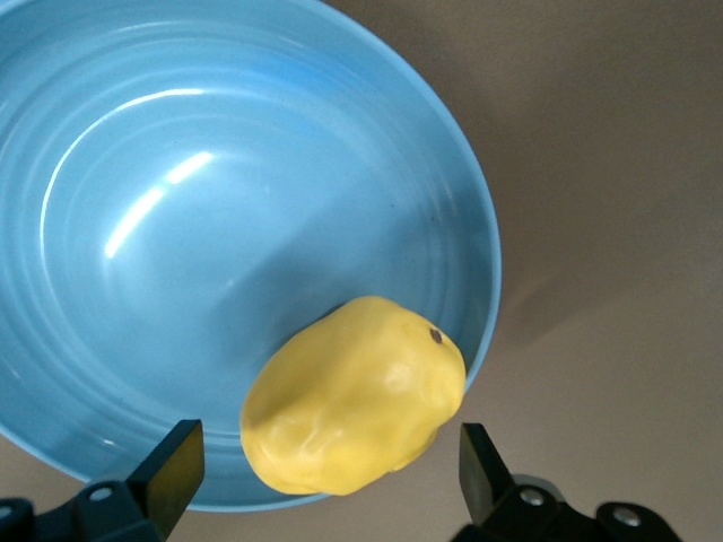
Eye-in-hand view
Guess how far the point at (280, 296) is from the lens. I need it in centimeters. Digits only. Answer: 17.5
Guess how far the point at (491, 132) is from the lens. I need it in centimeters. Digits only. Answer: 15.6
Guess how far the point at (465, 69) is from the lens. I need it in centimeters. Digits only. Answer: 14.8
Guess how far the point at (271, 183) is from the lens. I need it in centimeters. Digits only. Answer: 15.8
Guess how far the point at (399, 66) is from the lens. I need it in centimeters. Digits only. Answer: 12.8
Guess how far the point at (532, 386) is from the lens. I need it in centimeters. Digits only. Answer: 20.1
